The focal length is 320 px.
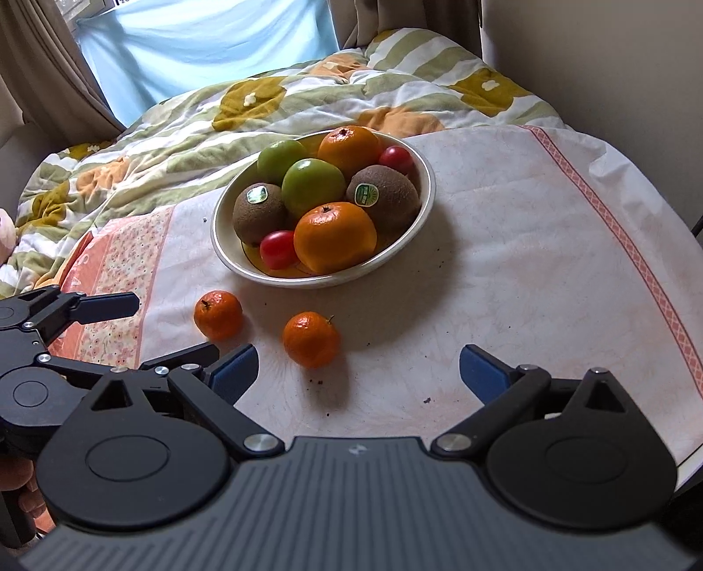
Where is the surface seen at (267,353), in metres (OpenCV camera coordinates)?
(-0.064, 0.062, 0.230)

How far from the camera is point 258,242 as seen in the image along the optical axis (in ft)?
0.87

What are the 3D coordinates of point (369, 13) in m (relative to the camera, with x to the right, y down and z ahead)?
(0.051, -0.932, 0.923)

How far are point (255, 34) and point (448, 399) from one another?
61.80 inches

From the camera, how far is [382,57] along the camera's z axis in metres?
0.98

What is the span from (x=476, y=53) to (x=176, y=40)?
4.454 feet

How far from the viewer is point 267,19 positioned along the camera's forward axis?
1100 millimetres

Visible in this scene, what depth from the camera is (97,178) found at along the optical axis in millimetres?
828

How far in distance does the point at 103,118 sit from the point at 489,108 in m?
1.62

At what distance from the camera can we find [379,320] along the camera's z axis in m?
0.23

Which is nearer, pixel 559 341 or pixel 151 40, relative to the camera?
pixel 559 341

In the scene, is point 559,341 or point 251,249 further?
point 251,249

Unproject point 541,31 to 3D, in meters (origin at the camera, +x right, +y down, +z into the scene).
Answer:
(0.614, -0.784, 0.725)

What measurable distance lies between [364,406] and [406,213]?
0.14 meters

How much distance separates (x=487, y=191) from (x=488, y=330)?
0.480ft

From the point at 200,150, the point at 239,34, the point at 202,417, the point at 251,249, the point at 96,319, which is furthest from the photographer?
the point at 239,34

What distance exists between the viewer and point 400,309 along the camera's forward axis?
0.23 metres

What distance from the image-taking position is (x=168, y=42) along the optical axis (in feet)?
3.42

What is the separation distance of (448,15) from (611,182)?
1237 millimetres

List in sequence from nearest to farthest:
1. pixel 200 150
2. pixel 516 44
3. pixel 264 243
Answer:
pixel 264 243 → pixel 200 150 → pixel 516 44

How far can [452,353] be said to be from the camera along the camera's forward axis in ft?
0.68

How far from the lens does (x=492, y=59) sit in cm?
109.2

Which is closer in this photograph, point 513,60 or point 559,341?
point 559,341
